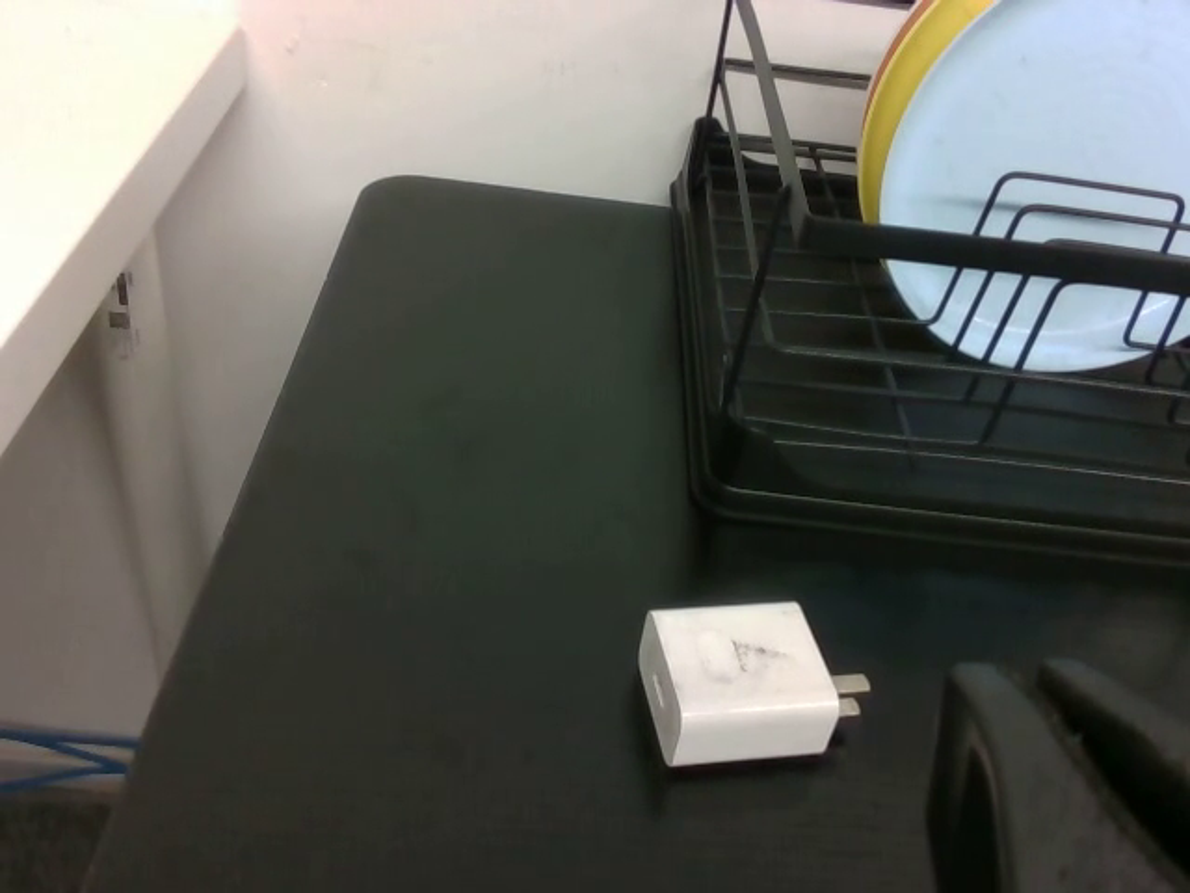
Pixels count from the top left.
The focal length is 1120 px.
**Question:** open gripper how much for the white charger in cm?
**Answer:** about 6.1 cm

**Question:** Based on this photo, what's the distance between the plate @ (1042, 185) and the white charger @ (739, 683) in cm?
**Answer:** about 28.9 cm

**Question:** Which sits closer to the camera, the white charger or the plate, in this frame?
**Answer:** the white charger

